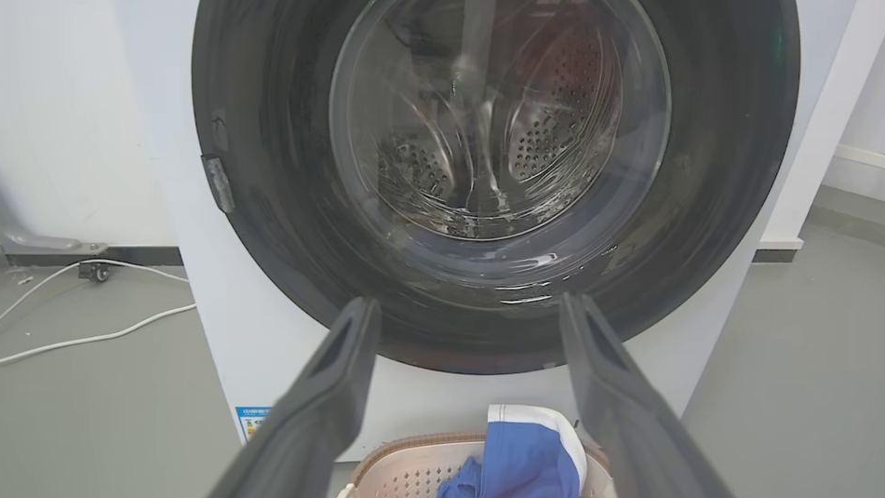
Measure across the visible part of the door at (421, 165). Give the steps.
Actual size ≈ 48.5 cm
Opposite edges: (203, 165), (776, 165)
Apparent size = 776 - 203 = 573 px
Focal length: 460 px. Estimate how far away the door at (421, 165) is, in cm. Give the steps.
Depth = focal length · actual size / apparent size = 460 · 48.5 / 573 = 38.9 cm
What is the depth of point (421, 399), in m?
0.58
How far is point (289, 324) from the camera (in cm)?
49.8
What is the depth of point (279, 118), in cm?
37.3
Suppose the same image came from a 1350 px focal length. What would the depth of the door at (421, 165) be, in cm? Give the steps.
Depth = focal length · actual size / apparent size = 1350 · 48.5 / 573 = 114.3 cm
